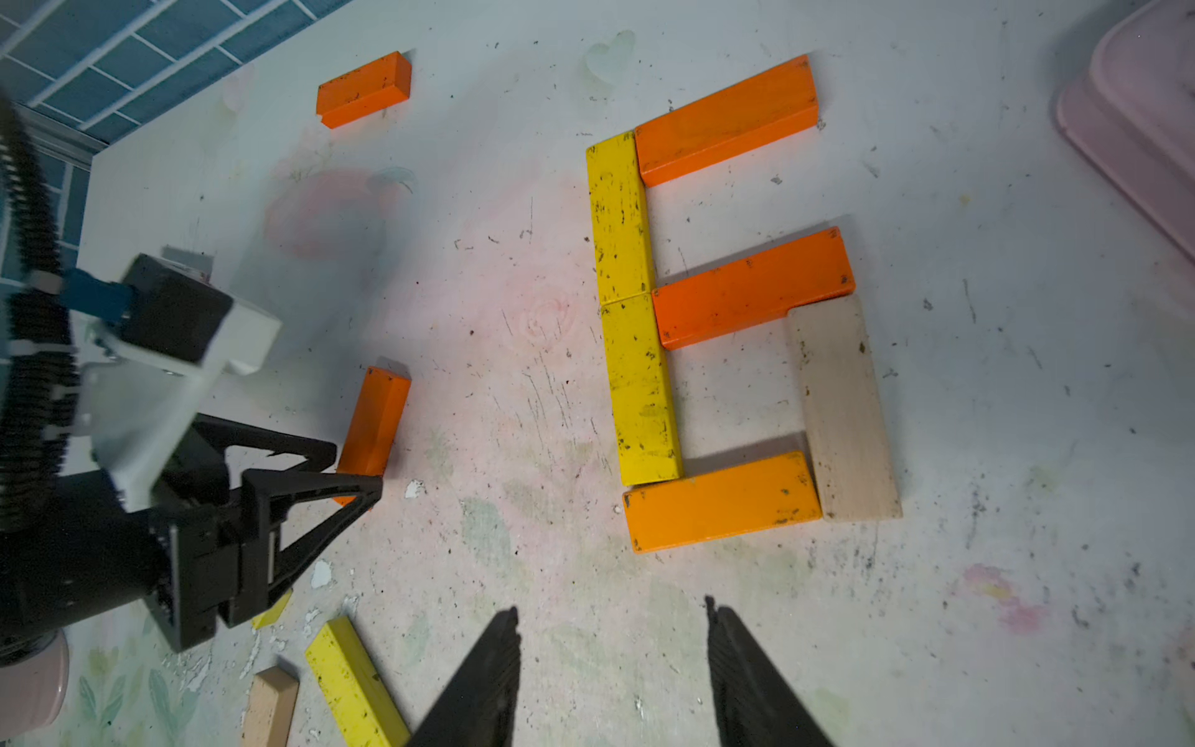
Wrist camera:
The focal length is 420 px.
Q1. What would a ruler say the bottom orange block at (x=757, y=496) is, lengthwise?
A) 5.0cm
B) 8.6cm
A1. B

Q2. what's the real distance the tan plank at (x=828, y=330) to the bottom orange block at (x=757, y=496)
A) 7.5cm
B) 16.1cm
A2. A

